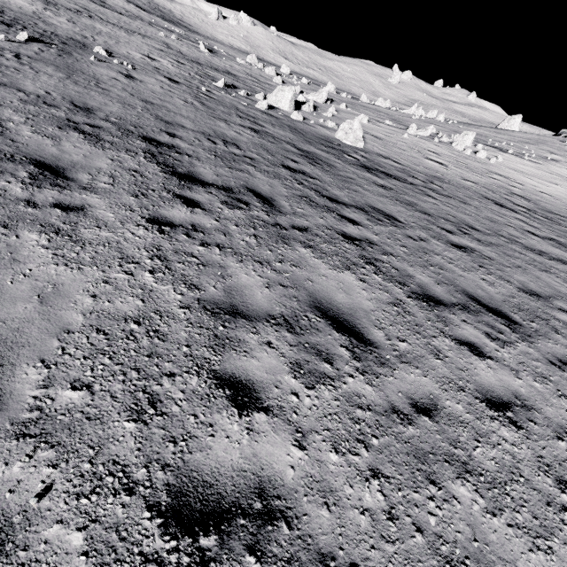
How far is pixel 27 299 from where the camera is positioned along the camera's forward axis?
3.00 m

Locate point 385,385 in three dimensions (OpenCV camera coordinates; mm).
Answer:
(1305, 1305, 3615)

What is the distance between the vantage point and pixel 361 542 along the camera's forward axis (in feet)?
7.50

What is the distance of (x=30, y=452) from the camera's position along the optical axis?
2.09 meters

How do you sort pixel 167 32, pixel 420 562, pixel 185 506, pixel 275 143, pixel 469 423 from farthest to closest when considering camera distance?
1. pixel 167 32
2. pixel 275 143
3. pixel 469 423
4. pixel 420 562
5. pixel 185 506

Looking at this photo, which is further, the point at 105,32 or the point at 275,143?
the point at 105,32

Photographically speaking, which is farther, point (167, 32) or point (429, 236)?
point (167, 32)

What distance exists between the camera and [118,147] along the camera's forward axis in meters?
6.55

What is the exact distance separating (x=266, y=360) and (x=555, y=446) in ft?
13.1

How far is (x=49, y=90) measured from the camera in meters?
7.98

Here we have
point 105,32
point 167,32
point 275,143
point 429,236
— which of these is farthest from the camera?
point 167,32

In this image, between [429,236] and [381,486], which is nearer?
[381,486]

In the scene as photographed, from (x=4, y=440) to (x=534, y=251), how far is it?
47.1 feet

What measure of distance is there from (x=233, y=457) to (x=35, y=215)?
13.8ft

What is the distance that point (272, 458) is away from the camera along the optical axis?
8.39 feet

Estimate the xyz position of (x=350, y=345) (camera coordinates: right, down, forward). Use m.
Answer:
(0.94, 0.86, 3.98)

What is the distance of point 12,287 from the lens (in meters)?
3.05

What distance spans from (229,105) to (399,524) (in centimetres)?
1650

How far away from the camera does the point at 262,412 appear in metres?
2.85

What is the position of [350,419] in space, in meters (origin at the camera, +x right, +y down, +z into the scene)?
(0.73, 1.49, 3.10)

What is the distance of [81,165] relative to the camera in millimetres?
5434

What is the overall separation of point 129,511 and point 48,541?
453mm

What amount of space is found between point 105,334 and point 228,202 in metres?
3.97
